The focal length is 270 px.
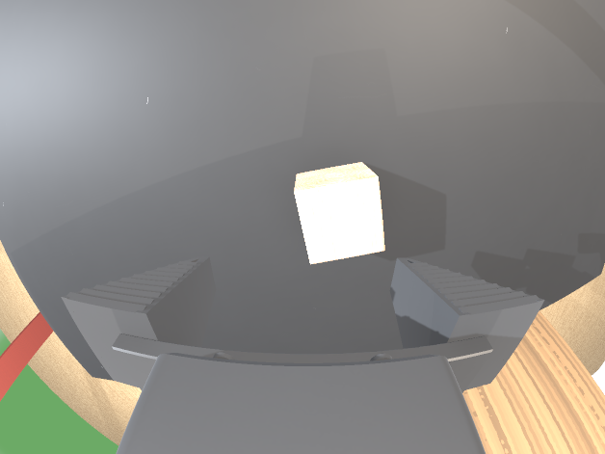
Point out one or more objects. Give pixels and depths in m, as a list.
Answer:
- block [340,212]: 0.187 m

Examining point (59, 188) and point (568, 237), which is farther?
point (568, 237)

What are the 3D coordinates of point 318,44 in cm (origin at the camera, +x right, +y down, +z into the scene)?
(1.4, -15.3, 18.9)

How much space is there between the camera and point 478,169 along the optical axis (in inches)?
9.00

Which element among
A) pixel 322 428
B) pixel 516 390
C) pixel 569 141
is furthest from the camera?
pixel 516 390

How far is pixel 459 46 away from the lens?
0.593 feet

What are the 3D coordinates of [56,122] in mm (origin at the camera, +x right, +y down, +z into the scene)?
(-292, -124, 205)

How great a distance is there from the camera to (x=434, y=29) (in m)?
0.18

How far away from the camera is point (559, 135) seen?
20.4 centimetres

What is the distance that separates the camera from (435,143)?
0.22 metres

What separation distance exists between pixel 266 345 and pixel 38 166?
398 mm

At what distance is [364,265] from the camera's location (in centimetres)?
27.4

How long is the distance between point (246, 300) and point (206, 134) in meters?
0.18

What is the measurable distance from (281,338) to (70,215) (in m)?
0.32

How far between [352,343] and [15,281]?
2.75 metres

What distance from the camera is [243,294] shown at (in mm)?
291

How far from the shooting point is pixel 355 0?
0.17 m
